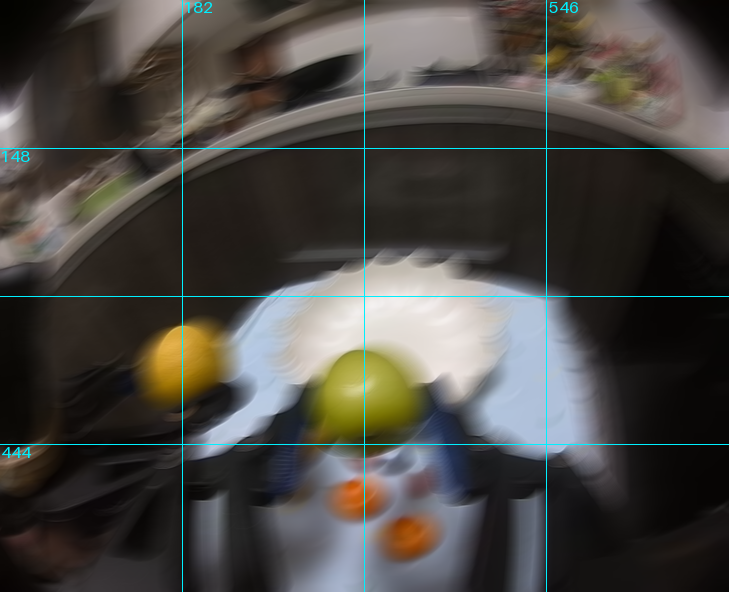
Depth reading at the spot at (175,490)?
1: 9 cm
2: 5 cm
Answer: 2
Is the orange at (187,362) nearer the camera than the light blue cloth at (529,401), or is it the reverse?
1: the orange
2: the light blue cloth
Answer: 1
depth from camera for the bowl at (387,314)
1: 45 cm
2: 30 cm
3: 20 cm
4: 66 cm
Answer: 1
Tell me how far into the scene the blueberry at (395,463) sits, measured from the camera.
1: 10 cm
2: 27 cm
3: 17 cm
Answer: 2
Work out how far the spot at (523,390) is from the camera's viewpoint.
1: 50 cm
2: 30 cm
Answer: 2
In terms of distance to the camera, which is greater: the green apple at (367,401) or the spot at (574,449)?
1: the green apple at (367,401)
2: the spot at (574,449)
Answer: 2
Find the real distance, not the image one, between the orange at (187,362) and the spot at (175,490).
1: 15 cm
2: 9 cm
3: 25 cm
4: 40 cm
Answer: 2
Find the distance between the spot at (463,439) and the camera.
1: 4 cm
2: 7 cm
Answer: 2
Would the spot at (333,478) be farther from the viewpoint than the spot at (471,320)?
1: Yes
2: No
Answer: 2
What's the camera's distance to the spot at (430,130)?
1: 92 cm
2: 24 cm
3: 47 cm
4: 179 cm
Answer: 3
